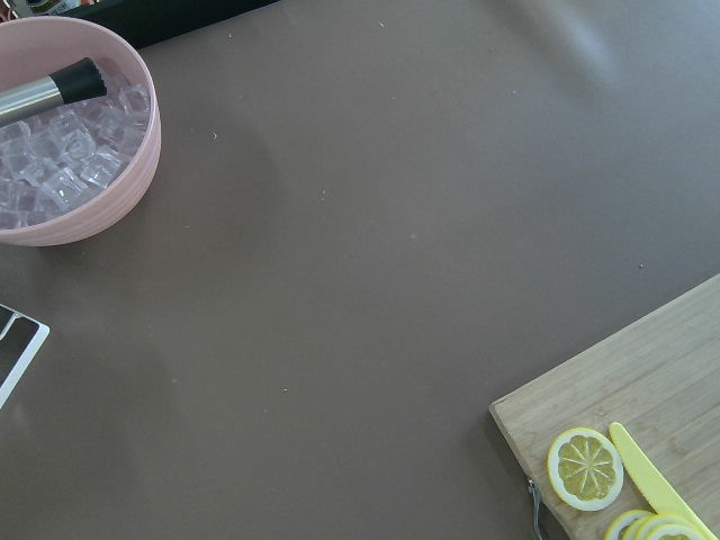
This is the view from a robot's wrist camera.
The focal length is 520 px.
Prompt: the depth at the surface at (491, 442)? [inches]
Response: 16.6

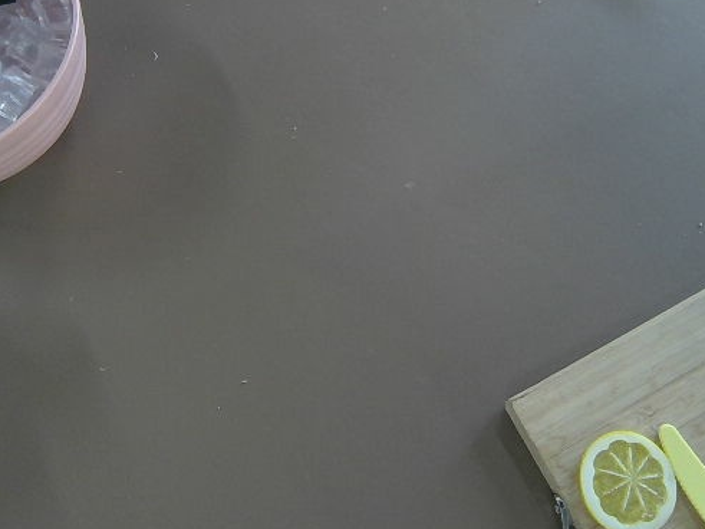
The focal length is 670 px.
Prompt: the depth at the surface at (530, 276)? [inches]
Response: 18.1

